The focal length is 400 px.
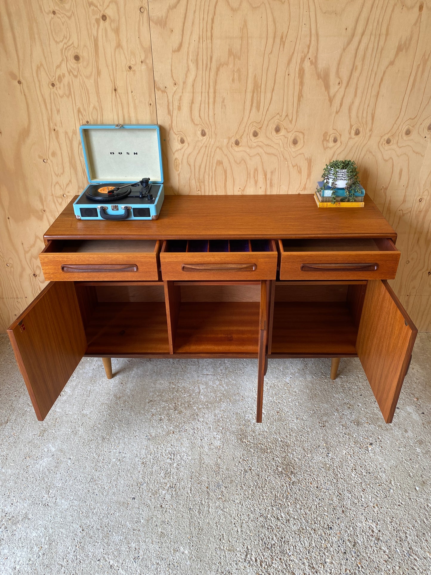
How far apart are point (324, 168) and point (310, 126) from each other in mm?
183

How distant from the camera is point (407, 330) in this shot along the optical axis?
1199 millimetres

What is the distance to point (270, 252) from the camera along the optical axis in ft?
4.64

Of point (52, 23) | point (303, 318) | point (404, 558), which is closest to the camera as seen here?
point (404, 558)

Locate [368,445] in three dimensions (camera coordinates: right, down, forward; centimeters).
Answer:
(60, 62, 156)

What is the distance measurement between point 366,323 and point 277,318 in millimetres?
439

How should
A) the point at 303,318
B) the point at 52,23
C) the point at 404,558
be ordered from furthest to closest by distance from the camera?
1. the point at 303,318
2. the point at 52,23
3. the point at 404,558

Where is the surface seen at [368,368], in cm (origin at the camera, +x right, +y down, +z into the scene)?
(59, 31, 154)

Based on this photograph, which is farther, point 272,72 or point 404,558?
point 272,72

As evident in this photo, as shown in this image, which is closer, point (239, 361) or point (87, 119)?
point (87, 119)

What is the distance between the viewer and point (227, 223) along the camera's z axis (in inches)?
60.5

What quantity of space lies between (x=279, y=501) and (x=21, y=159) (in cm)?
170

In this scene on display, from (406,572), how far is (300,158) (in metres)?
1.51

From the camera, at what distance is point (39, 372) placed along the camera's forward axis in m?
1.34

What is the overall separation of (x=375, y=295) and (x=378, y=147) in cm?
65

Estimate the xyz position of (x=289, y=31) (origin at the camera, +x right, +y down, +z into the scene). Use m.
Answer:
(0.28, -0.95, 1.48)

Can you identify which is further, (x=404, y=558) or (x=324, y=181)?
(x=324, y=181)

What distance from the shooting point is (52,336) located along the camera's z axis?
1433 mm

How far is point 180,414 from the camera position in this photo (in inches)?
67.0

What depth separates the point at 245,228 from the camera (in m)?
1.50

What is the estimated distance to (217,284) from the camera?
5.10 feet

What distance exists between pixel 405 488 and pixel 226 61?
67.2 inches

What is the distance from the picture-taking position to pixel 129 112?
5.37 ft
